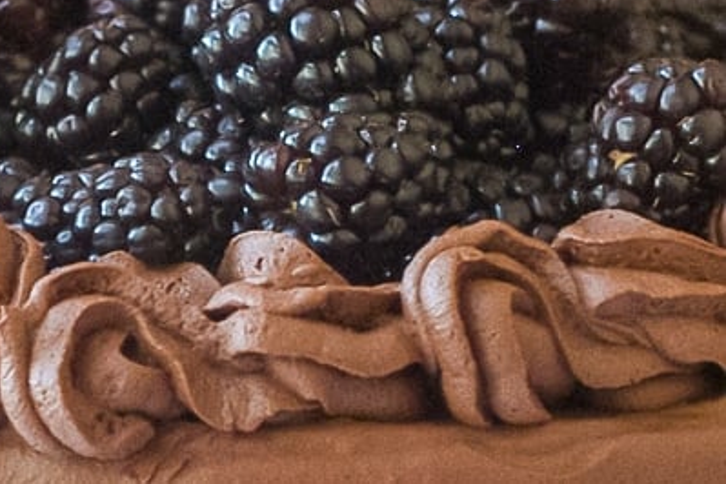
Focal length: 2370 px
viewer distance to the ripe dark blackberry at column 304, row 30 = 10.6 inches
